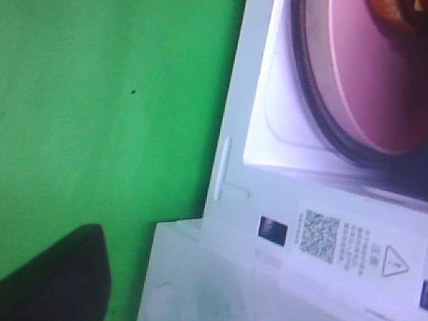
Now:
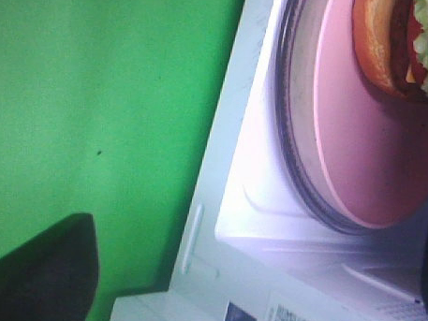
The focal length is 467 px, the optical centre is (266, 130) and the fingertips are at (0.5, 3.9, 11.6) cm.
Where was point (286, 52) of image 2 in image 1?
out of view
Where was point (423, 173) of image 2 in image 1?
out of view
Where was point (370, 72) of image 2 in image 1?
[379, 6]
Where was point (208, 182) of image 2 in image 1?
[233, 115]
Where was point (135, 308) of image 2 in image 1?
[173, 231]
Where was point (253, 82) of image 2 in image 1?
[270, 19]
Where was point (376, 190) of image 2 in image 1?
[390, 120]
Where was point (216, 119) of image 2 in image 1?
[238, 56]
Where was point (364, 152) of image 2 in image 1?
[376, 86]
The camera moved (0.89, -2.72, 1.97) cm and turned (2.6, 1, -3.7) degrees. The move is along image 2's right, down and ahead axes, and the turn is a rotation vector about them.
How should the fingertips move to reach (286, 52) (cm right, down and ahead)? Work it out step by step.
Match in image 1: out of view, so can't triangulate
Depth ~ 26.3 cm
Right of the camera = (x - centre x) * depth / focal length = (286 - 266) * 26.3 / 467 = 1.1 cm
Down from the camera = (y - centre y) * depth / focal length = (52 - 130) * 26.3 / 467 = -4.4 cm
Offset = (right, down, depth) - fingertips = (1.1, -4.4, 26.3) - (0.5, 3.9, 11.6) = (0.6, -8.3, 14.7) cm
Between the fingers? no
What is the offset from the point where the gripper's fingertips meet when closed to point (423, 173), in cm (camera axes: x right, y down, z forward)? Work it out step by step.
Match in image 1: out of view, so can't triangulate
Depth ~ 35.9 cm
Right of the camera = (x - centre x) * depth / focal length = (423 - 266) * 35.9 / 467 = 12.1 cm
Down from the camera = (y - centre y) * depth / focal length = (173 - 130) * 35.9 / 467 = 3.3 cm
Offset = (right, down, depth) - fingertips = (12.1, 3.3, 35.9) - (0.5, 3.9, 11.6) = (11.6, -0.6, 24.3) cm
Between the fingers? no
